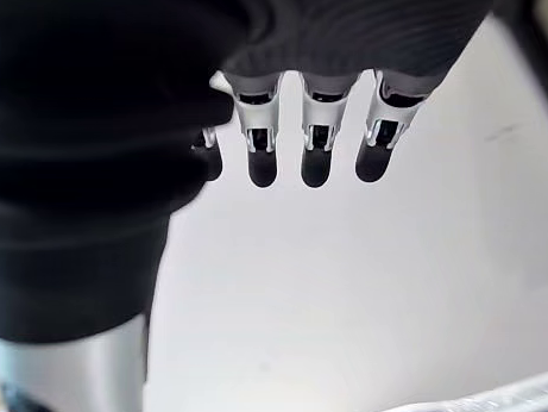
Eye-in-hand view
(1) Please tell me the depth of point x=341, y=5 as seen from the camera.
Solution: 69 millimetres
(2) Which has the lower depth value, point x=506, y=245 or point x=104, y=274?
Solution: Point x=104, y=274
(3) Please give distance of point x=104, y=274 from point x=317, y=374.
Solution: 630 millimetres
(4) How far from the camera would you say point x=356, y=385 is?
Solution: 613 millimetres
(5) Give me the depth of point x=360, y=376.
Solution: 613 millimetres
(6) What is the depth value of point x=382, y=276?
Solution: 624 millimetres
